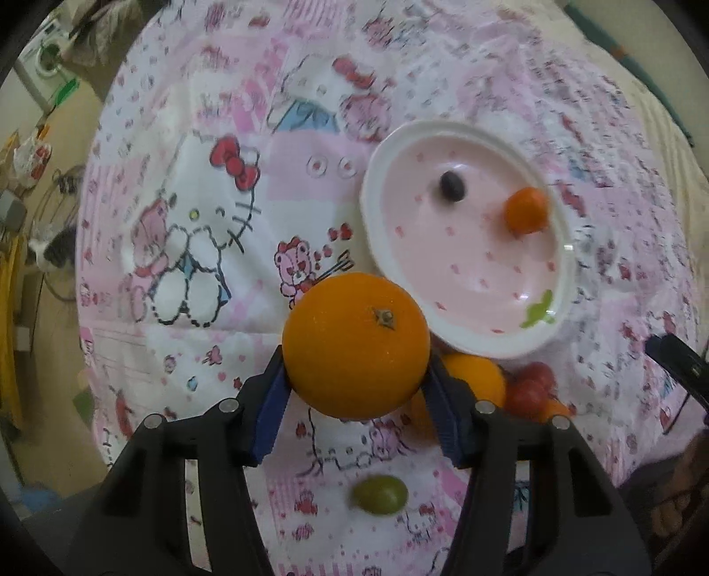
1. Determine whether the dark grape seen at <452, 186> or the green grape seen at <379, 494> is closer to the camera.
green grape
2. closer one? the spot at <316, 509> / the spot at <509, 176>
spot at <316, 509>
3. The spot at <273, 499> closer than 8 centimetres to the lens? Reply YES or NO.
NO
